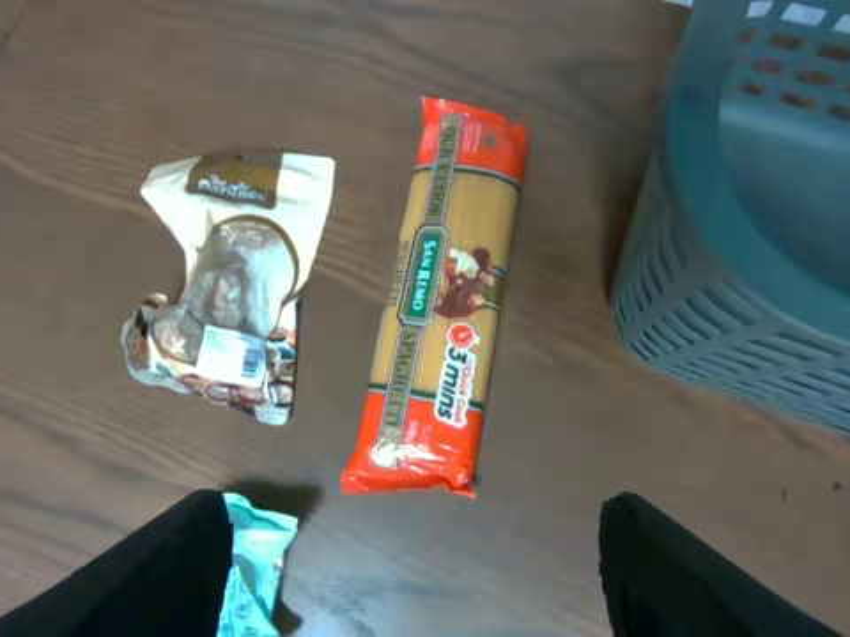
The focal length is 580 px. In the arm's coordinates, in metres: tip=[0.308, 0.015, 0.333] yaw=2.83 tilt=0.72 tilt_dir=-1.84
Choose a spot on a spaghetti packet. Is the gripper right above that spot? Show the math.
Spaghetti packet: pixel (424, 404)
Where the gripper would land: (430, 486)
Error right in the picture ≈ -0.004 m
Error up in the picture ≈ 0.056 m
Picture right, in the arm's axes = (cos(yaw), sin(yaw)) = (cos(2.83), sin(2.83)) = (-0.952, 0.307)
Picture up, in the arm's axes = (-sin(yaw), cos(yaw)) = (-0.307, -0.952)
Move = error right × picture right + error up × picture up = -0.004 × (-0.952, 0.307) + 0.056 × (-0.307, -0.952) = (-0.013, -0.055) m
Target = tip + move = (0.308, 0.015) + (-0.013, -0.055) = (0.295, -0.040) m
Length of the move = √((-0.013)² + (-0.055)²) = 0.057 m
Lined up (within 0.02 m)? 0.057 ≥ 0.02, so no
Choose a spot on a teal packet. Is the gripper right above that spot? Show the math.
Teal packet: pixel (262, 528)
Where the gripper would land: (430, 486)
Error right in the picture ≈ -0.113 m
Error up in the picture ≈ -0.029 m
Picture right, in the arm's axes = (cos(yaw), sin(yaw)) = (cos(2.83), sin(2.83)) = (-0.952, 0.307)
Picture up, in the arm's axes = (-sin(yaw), cos(yaw)) = (-0.307, -0.952)
Move = error right × picture right + error up × picture up = -0.113 × (-0.952, 0.307) + (-0.029) × (-0.307, -0.952) = (0.116, -0.007) m
Target = tip + move = (0.308, 0.015) + (0.116, -0.007) = (0.424, 0.008) m
Length of the move = √(0.116² + (-0.007)²) = 0.116 m
Lined up (within 0.02 m)? 0.116 ≥ 0.02, so no
